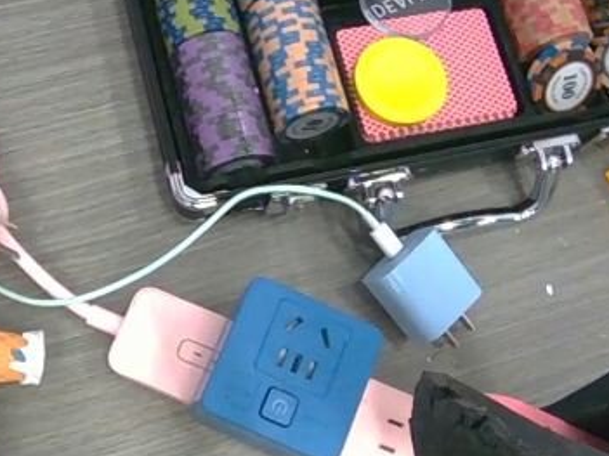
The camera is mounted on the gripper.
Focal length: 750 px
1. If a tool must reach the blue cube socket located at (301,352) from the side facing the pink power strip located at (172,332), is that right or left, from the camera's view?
Left.
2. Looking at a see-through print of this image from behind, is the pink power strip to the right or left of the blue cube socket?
Right.
